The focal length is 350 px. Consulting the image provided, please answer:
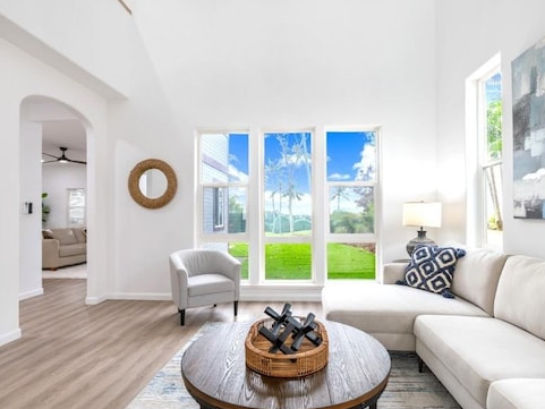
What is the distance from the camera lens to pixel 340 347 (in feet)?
5.70

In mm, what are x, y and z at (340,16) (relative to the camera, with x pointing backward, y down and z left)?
(-4525, -2412, -870)

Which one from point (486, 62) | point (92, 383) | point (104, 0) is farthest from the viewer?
point (104, 0)

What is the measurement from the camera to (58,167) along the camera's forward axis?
33.4 feet

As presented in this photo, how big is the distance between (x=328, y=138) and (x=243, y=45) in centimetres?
164

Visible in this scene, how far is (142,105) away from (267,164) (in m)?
1.84

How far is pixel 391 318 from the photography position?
244 centimetres

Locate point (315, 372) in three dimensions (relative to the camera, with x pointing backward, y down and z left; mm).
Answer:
(-1469, 720, -183)

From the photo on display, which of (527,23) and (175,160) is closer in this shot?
(527,23)

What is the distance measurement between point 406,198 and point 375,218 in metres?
0.45

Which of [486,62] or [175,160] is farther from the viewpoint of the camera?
[175,160]

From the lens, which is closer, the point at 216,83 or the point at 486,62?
the point at 486,62

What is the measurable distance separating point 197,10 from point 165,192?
2.43 metres

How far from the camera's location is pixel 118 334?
10.5 feet

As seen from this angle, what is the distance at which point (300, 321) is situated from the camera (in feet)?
6.63

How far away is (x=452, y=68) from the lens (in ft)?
12.9

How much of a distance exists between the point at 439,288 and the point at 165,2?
4737 mm

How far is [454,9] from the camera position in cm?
387

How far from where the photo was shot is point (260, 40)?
4579 mm

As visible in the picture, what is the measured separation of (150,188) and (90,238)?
0.97m

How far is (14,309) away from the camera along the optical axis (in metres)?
3.08

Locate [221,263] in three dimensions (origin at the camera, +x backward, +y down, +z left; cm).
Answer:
(-401, 69, 60)

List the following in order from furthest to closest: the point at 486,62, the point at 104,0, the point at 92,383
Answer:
the point at 104,0, the point at 486,62, the point at 92,383
